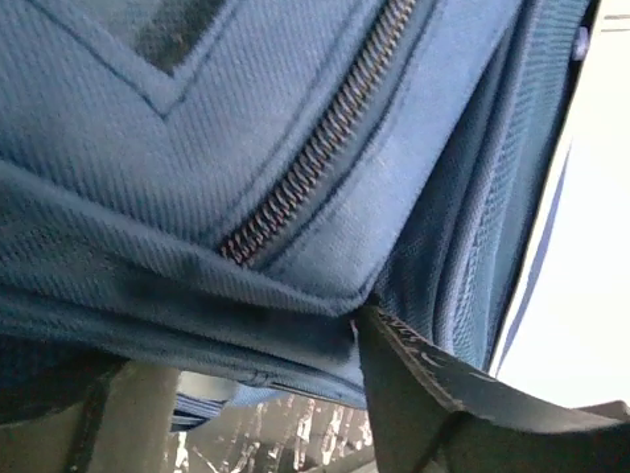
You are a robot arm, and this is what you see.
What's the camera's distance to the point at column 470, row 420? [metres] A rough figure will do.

Approx. 0.07 m.

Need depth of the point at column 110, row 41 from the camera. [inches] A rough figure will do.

Approx. 3 in.

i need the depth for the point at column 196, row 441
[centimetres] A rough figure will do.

Approx. 28 cm.

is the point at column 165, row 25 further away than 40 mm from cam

Yes.

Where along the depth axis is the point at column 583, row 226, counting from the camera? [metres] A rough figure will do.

Approx. 0.82 m.

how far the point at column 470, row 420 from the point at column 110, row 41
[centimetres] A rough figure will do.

Approx. 7 cm.

